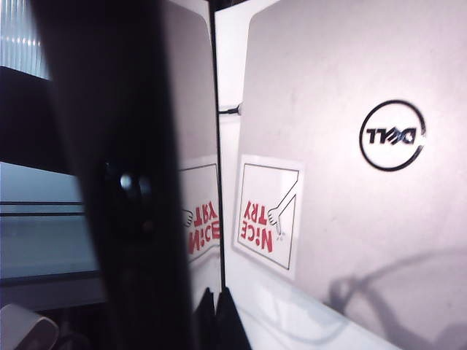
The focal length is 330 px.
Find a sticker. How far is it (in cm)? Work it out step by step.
Pixel: (270, 181)
Edge pixels: (264, 263), (272, 158)
Apparent size = sqrt((272 - 264)^2 + (263 - 158)^2) = 105 px
True size: about 9.0 cm
Distance = focal length * true size / apparent size = 330 * 9.0 / 105 = 28.3 cm
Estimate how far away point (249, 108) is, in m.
0.31
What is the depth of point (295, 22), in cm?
25.9
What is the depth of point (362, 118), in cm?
20.2
